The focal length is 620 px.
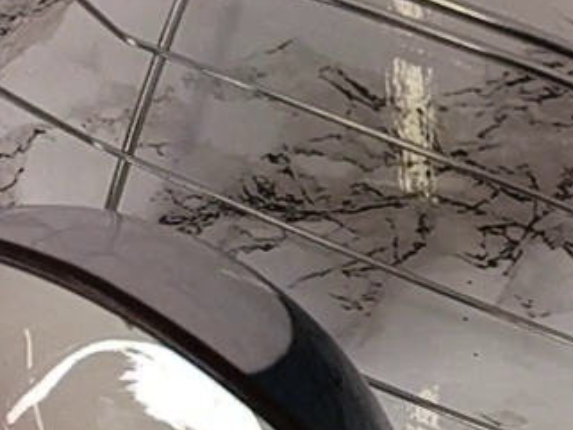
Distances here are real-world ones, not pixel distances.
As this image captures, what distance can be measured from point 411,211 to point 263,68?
6.1cm

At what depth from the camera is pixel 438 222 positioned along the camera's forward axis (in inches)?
6.67

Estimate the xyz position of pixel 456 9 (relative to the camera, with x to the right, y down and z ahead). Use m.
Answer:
(0.047, -0.058, 0.163)

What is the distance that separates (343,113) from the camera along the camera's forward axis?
17.5 centimetres

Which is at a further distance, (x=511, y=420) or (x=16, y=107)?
(x=16, y=107)

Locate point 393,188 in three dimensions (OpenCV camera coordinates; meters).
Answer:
(0.030, -0.008, 0.172)

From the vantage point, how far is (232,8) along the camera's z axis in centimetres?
18.3

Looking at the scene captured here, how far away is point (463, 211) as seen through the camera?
0.167 metres

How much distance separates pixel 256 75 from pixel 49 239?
123 mm

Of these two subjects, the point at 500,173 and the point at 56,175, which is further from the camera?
the point at 56,175

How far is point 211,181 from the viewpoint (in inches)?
7.46

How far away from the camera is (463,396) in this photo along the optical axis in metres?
0.171

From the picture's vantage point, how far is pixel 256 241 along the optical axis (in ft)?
0.612

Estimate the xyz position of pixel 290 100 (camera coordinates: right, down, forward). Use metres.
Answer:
(0.001, -0.031, 0.167)

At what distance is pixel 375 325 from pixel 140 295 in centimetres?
12.3

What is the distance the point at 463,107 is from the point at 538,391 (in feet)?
0.281

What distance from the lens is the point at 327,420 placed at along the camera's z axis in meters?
0.066

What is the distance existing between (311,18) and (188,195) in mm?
66

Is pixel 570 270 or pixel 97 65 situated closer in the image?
pixel 570 270

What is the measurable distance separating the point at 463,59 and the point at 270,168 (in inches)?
2.55

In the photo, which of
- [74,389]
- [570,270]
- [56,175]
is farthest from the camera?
[56,175]

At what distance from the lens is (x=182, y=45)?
18.9 cm

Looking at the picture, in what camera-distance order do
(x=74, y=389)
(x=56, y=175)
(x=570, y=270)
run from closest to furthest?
1. (x=74, y=389)
2. (x=570, y=270)
3. (x=56, y=175)
